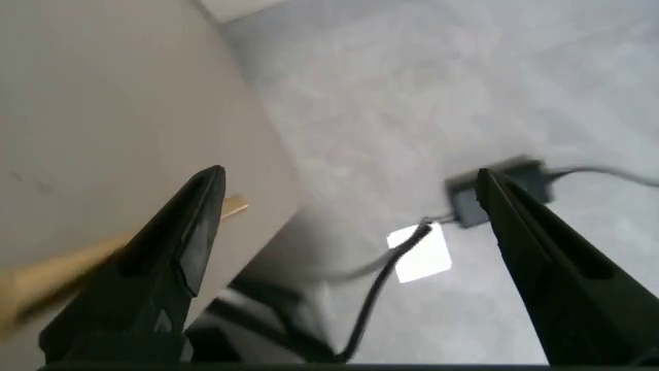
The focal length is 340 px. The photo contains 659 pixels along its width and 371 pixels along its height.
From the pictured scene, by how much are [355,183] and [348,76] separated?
0.233 m

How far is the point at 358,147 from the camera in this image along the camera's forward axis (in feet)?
2.419

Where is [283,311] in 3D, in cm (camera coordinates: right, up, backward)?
(-7.4, -21.2, -56.2)

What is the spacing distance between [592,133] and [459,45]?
0.334 m

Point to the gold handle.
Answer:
(235, 208)

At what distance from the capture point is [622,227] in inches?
28.48

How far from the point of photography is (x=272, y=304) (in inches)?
22.10

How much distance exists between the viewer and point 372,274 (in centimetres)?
76.0

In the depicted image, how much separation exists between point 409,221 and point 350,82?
328mm

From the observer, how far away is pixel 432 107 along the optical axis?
0.733 metres

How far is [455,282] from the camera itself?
71.3 centimetres

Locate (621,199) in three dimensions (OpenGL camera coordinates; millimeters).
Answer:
(619, -30, -702)

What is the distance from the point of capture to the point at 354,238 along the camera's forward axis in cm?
75.7

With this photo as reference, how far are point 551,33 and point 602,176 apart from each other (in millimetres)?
321

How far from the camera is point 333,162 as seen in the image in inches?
29.24
